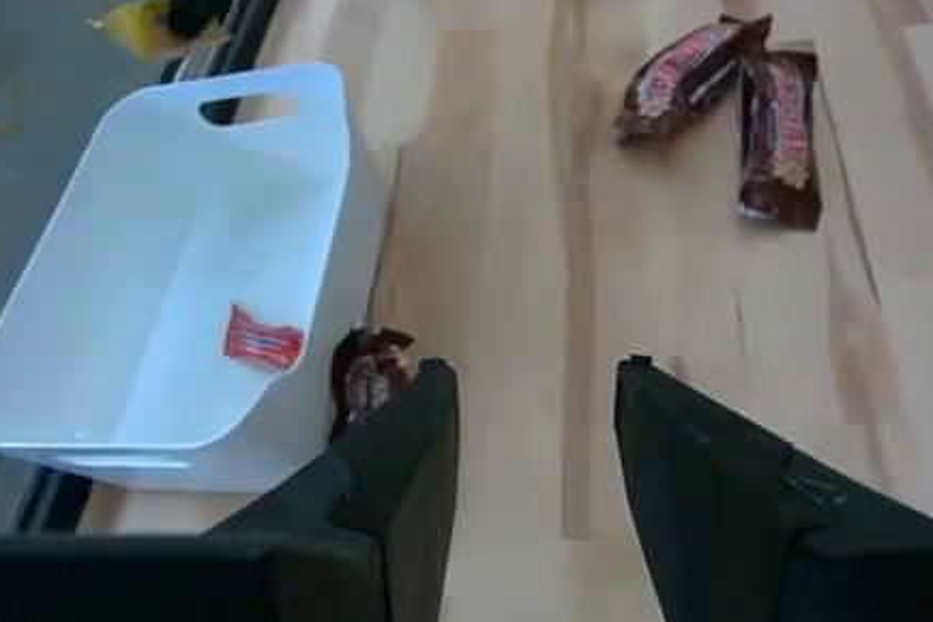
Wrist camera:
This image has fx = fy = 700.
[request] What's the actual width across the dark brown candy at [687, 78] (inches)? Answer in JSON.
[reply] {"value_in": 1.5}
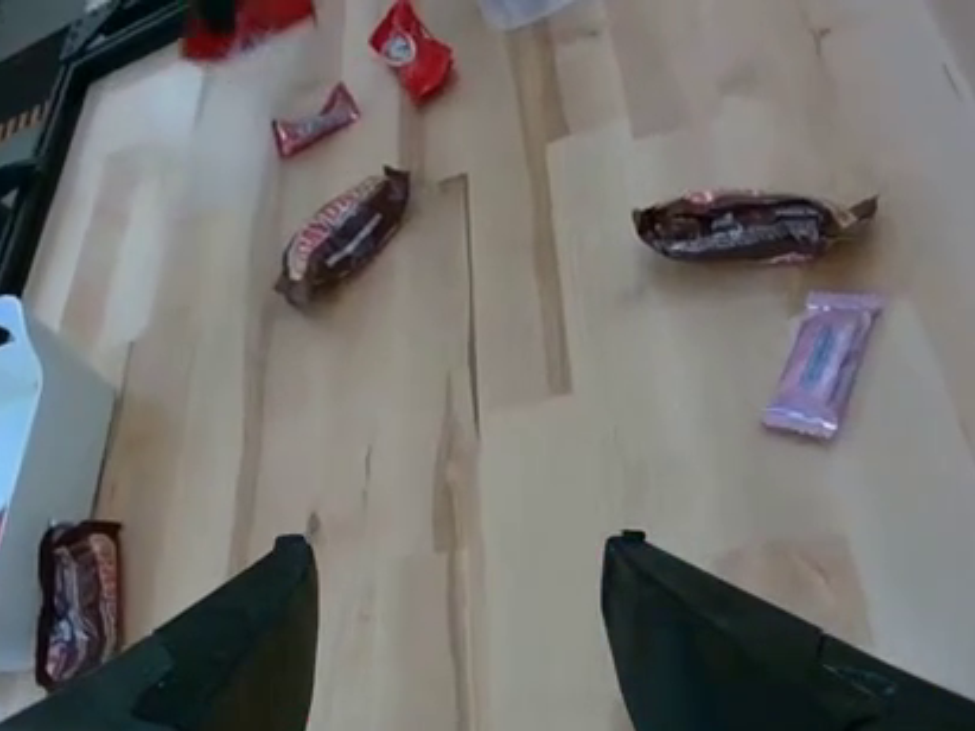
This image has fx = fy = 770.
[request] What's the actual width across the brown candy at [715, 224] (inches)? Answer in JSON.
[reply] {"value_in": 1.1}
